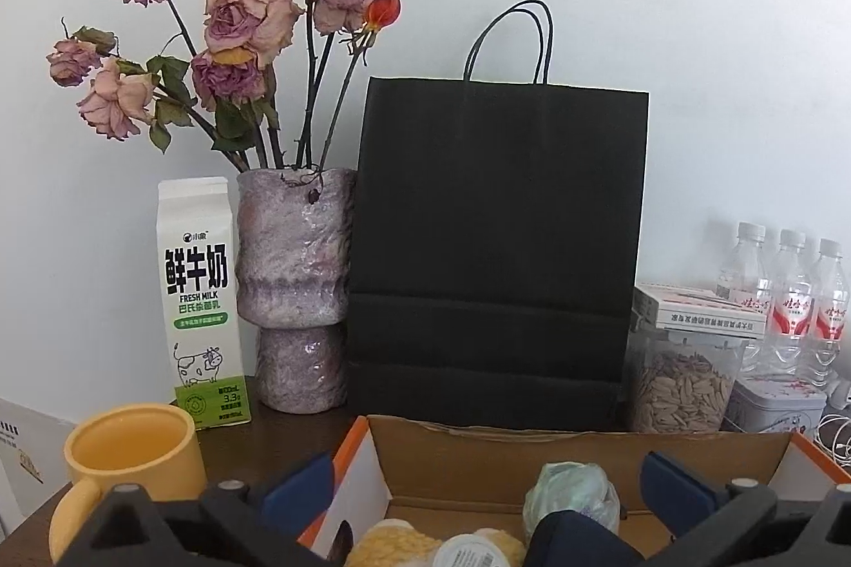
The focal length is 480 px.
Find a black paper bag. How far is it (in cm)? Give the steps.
Location: (498, 249)
Edge pixels: (356, 200), (639, 224)
Apparent span = sqrt((639 - 356)**2 + (224 - 200)**2) = 284 px
Real span ~ 24.9 cm
Distance = focal length * real span / apparent span = 480 * 24.9 / 284 = 42.1 cm
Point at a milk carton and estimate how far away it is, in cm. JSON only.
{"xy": [198, 300], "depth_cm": 37.1}
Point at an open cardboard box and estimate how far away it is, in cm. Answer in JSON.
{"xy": [575, 445], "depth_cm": 31.5}
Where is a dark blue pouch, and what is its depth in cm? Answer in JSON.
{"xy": [569, 551], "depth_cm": 20.5}
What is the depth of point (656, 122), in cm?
47.8
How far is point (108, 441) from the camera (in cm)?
24.7
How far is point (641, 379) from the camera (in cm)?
44.2
